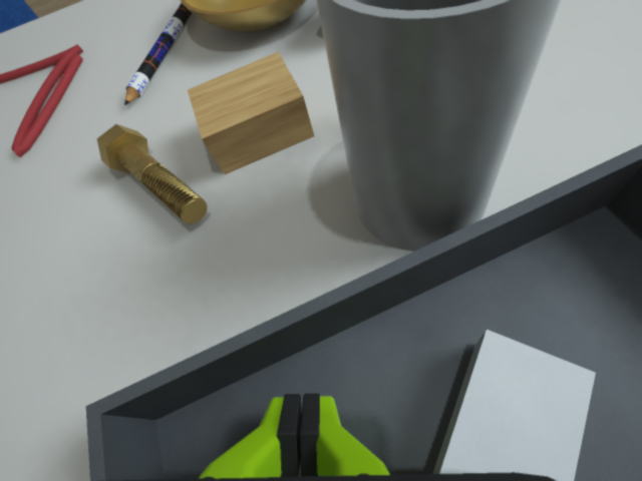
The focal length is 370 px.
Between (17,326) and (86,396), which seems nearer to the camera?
(86,396)

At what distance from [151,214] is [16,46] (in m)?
0.286

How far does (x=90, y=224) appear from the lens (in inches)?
8.83

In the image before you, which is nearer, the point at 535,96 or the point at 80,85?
the point at 535,96

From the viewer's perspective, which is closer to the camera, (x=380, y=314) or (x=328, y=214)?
(x=380, y=314)

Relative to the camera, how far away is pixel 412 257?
136 mm

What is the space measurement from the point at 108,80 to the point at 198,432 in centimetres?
27.7

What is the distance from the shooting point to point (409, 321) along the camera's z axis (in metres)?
0.159

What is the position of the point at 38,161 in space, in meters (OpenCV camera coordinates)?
(-0.199, -0.056, 0.263)

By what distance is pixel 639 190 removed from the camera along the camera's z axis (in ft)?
0.492

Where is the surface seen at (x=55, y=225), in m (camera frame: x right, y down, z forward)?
(-0.163, -0.009, 0.229)

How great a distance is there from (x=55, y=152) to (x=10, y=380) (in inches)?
6.21

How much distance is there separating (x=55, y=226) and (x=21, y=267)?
29 mm

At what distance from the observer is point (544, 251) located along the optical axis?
163mm

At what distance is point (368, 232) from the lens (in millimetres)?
187

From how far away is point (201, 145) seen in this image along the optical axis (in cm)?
24.0

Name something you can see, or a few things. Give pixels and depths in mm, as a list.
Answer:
- mug [429,104]: 101 mm
- bolt [149,171]: 209 mm
- pen [156,54]: 285 mm
- block [517,413]: 117 mm

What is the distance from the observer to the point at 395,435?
5.50 inches
